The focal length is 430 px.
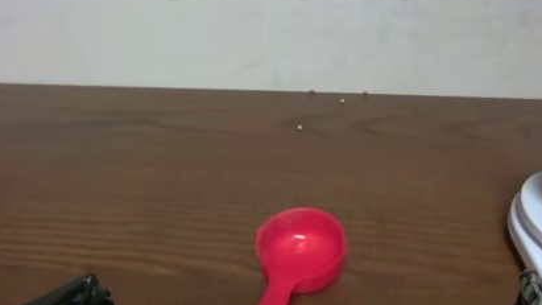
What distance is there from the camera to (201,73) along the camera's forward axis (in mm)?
622

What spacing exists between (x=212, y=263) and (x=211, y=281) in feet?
0.061

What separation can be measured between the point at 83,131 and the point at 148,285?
0.277 meters

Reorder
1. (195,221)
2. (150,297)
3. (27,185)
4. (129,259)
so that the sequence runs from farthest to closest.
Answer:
(27,185) → (195,221) → (129,259) → (150,297)

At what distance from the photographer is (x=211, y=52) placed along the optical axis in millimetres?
603

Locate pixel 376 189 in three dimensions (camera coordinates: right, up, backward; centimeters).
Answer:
(10.3, -3.6, -41.0)

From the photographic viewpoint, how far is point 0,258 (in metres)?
0.352

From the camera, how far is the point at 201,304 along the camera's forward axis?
303mm

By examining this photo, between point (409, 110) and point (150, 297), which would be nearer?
point (150, 297)

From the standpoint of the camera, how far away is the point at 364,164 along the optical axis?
45.1cm

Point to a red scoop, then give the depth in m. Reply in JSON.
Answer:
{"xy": [292, 272], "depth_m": 0.303}

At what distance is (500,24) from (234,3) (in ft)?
1.156

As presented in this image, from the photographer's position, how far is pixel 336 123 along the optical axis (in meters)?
0.531

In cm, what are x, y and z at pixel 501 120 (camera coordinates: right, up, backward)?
(30.0, 4.1, -52.9)

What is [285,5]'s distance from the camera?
56.0 cm

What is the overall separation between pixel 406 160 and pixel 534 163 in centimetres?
14.2

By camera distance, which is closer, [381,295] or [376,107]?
[381,295]

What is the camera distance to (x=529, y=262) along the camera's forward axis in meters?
0.296
